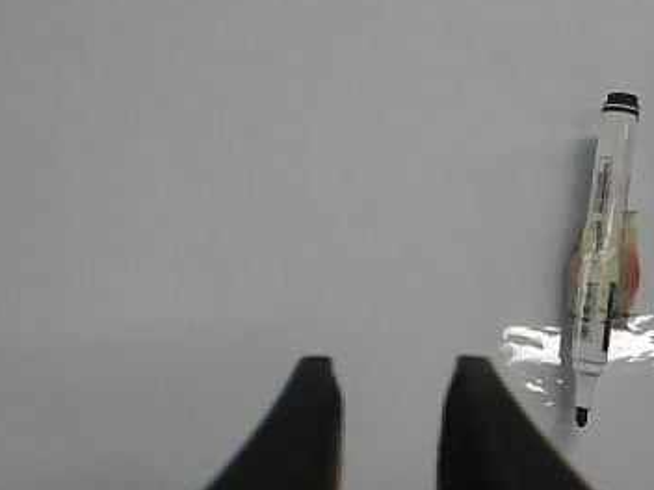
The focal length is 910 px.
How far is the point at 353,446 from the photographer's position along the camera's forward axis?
1.292 ft

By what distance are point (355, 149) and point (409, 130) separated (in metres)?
0.026

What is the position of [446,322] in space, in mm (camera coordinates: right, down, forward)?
(52, 33, 395)

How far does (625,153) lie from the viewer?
0.368 meters

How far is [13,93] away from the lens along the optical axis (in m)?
0.429

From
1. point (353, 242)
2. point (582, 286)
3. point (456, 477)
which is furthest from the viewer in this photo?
point (353, 242)

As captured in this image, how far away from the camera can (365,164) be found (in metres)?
0.407

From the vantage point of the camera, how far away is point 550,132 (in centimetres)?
39.9

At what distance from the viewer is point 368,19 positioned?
0.414m

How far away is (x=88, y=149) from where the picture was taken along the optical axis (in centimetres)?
42.1

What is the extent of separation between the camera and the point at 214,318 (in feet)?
1.332

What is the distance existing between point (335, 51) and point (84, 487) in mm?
216

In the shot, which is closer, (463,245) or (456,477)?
(456,477)

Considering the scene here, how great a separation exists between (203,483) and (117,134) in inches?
6.17

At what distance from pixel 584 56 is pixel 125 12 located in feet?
0.698

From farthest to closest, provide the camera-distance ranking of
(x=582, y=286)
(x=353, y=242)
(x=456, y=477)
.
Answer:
(x=353, y=242) → (x=582, y=286) → (x=456, y=477)

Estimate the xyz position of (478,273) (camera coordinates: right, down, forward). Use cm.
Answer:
(6.6, 1.3, 39.6)

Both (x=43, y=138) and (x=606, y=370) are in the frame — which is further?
(x=43, y=138)

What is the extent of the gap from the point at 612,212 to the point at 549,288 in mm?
45

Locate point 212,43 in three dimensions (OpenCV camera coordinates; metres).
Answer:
(-0.053, -0.093, 0.421)

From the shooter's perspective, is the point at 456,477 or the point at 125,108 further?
the point at 125,108

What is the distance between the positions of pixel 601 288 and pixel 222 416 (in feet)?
0.549

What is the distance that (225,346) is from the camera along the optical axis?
404 millimetres
